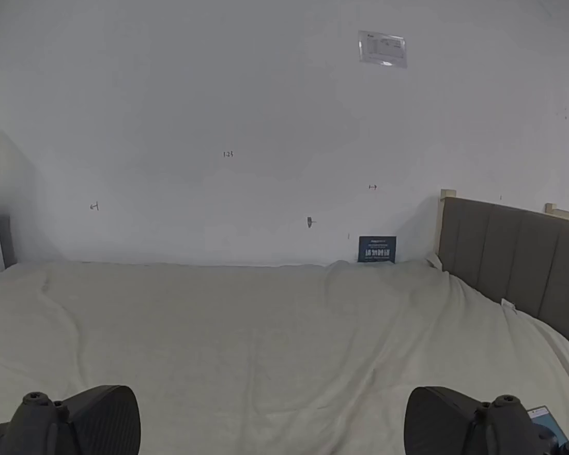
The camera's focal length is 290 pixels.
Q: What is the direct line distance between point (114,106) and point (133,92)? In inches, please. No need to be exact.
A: About 4 in apart.
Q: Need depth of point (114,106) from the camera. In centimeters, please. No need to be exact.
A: Estimated at 112 cm.
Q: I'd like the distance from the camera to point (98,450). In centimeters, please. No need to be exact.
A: I'd say 6 cm.
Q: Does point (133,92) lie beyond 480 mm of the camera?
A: Yes
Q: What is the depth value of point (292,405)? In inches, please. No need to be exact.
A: 16 in, roughly.
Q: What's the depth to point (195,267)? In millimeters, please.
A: Estimated at 1120 mm.
